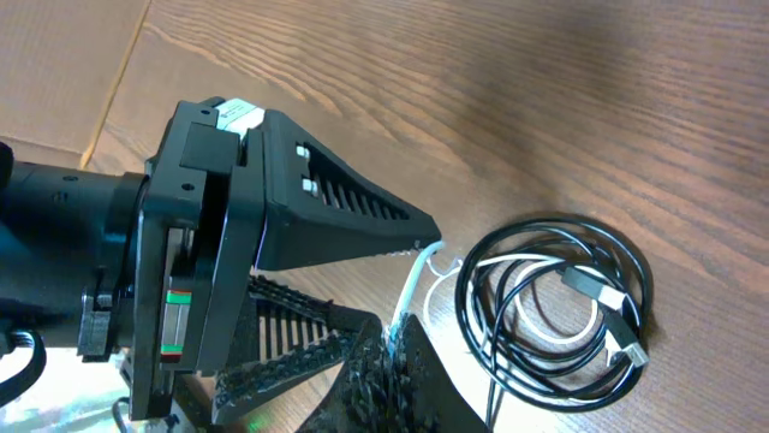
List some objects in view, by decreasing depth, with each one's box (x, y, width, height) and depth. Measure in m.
1. white cable: [423, 254, 180, 94], 0.297 m
2. coiled black cable: [454, 216, 198, 212], 0.294 m

